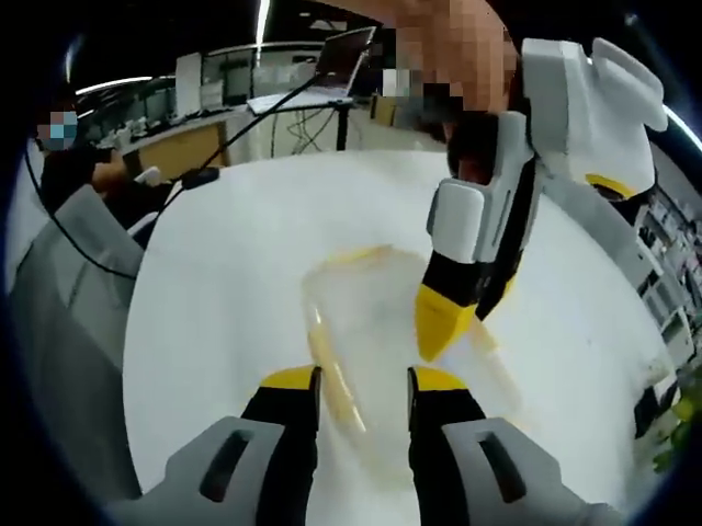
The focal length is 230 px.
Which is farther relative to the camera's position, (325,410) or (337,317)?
(337,317)

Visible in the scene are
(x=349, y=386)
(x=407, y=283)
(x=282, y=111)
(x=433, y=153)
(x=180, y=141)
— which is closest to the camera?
(x=349, y=386)

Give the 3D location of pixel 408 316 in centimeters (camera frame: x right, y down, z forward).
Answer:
(5.1, 5.3, 24.1)

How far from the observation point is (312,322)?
0.732 ft

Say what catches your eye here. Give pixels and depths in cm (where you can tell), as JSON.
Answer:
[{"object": "yellow latch strip", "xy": [336, 379], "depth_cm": 18.5}, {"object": "person", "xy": [66, 163]}, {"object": "container", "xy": [368, 296], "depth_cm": 25.4}, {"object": "laptop", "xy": [340, 48]}]

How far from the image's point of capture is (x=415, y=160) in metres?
0.619

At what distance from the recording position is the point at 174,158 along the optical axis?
119.3 centimetres

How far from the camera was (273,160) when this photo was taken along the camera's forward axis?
51.8 centimetres

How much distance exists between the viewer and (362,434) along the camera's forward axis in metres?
0.153

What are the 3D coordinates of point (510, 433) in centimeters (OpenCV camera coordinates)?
(4.4, 4.9, 4.4)

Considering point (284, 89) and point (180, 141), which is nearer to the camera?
point (180, 141)

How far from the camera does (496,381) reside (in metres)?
0.190

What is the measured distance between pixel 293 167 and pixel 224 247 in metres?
0.294

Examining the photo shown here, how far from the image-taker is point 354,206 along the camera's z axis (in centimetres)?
38.4

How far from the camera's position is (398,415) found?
0.166 m

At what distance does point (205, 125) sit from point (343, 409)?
1.899m

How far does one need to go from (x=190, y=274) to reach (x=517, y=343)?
41.7 centimetres

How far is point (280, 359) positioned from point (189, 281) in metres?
0.163
